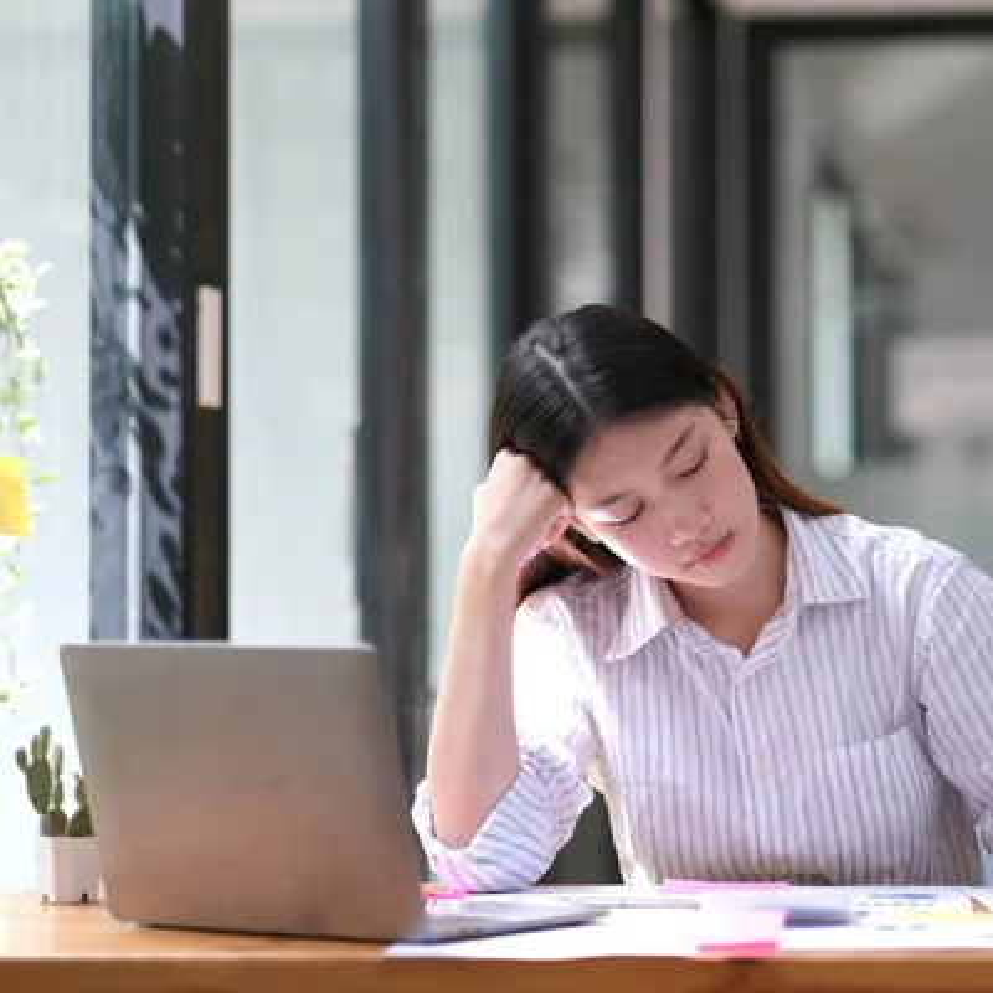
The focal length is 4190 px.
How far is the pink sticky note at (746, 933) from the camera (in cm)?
304.8
